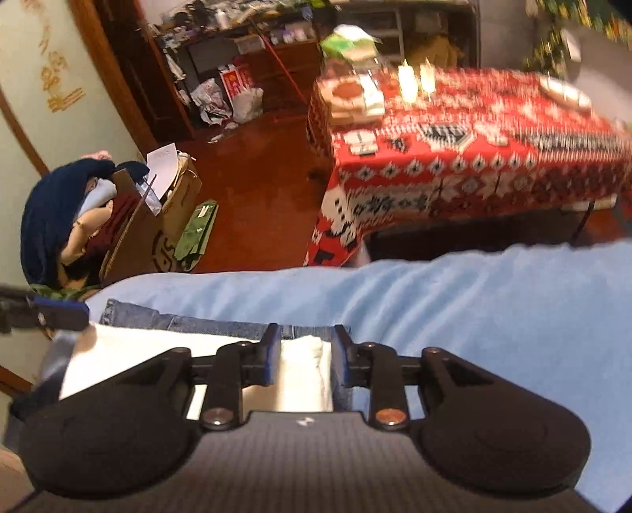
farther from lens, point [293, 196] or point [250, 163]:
point [250, 163]
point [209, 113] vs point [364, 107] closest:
point [364, 107]
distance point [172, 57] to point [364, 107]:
2.29 m
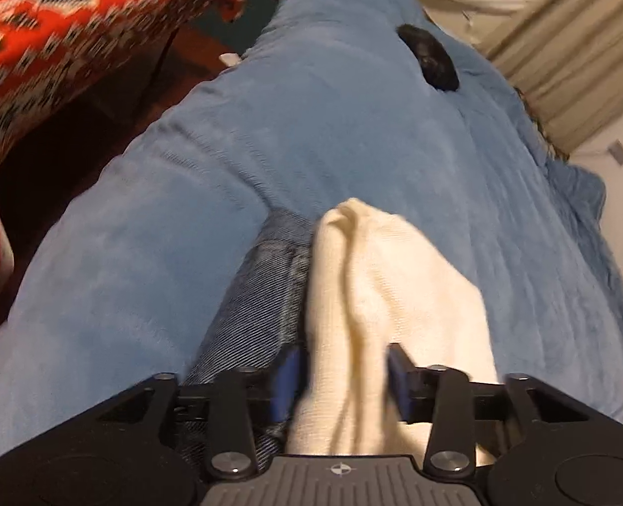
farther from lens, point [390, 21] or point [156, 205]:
point [390, 21]
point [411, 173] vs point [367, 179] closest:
point [367, 179]
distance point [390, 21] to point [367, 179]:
0.95 m
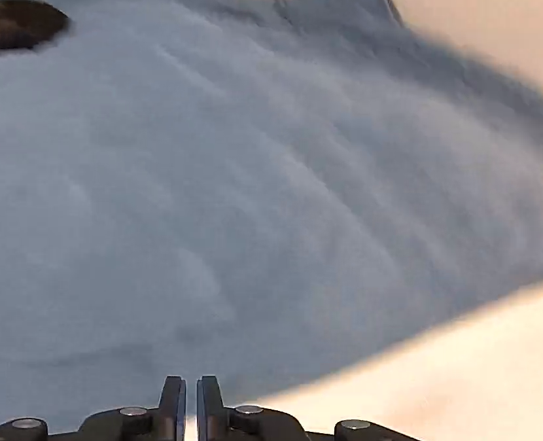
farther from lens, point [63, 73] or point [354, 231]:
point [63, 73]
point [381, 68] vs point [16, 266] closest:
point [16, 266]
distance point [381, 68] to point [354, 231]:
0.91 m
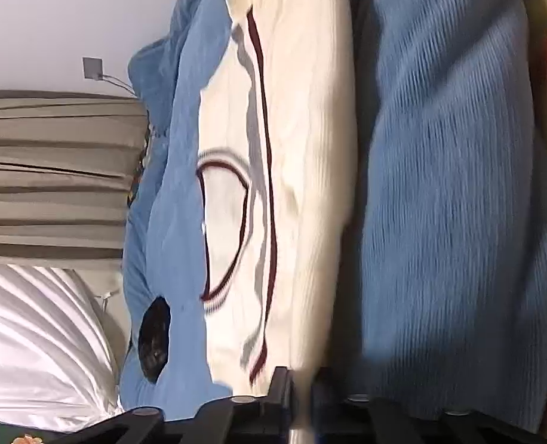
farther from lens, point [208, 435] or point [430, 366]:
point [430, 366]
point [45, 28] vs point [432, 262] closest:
point [432, 262]
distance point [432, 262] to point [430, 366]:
0.03 m
